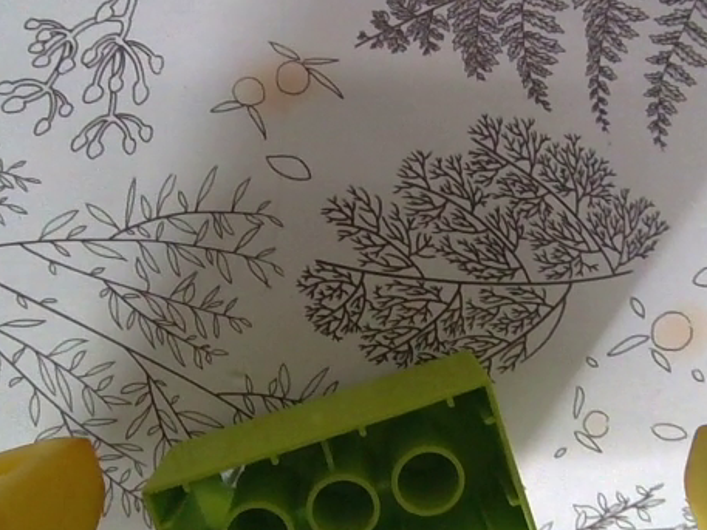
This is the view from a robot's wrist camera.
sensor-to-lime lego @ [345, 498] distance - 0.116 m
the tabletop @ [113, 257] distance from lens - 0.124 m
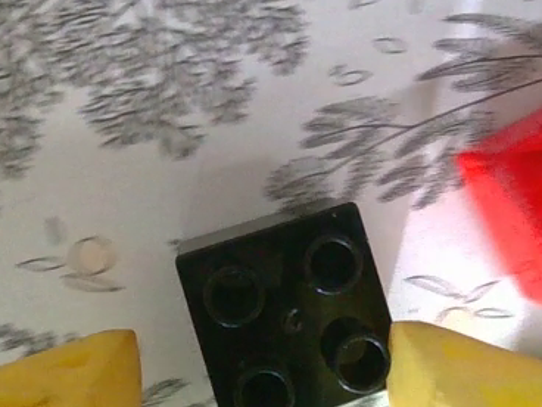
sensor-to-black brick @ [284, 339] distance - 0.096 m
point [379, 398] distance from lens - 0.118 m
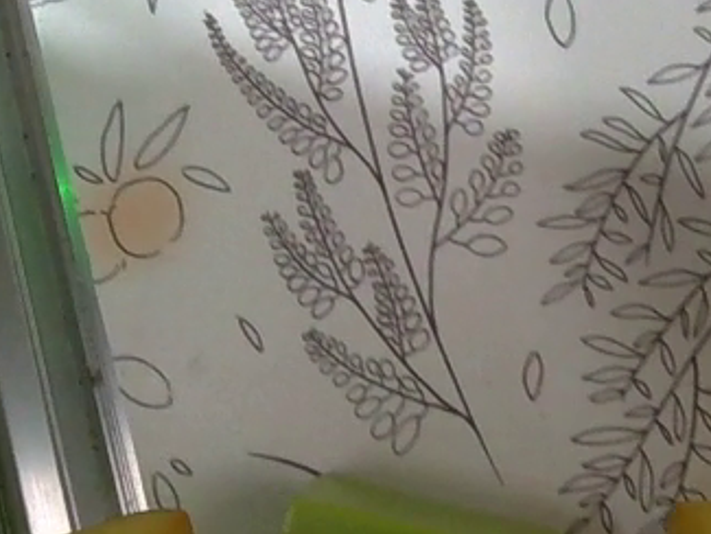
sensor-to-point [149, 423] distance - 0.112 m
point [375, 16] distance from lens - 0.114 m
